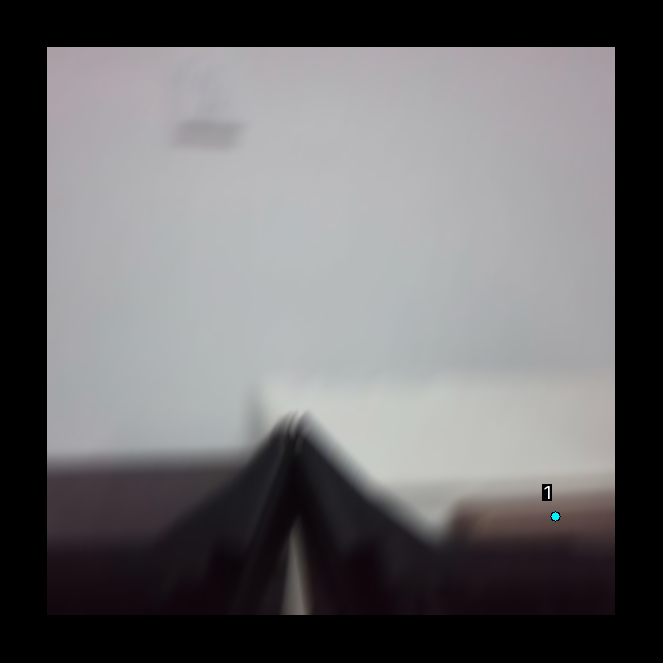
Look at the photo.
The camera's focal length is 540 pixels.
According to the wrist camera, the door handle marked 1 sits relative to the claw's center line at 12 centimetres down.
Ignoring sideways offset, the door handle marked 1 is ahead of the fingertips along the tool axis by 12 centimetres.
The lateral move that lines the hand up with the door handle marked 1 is 13 centimetres right.
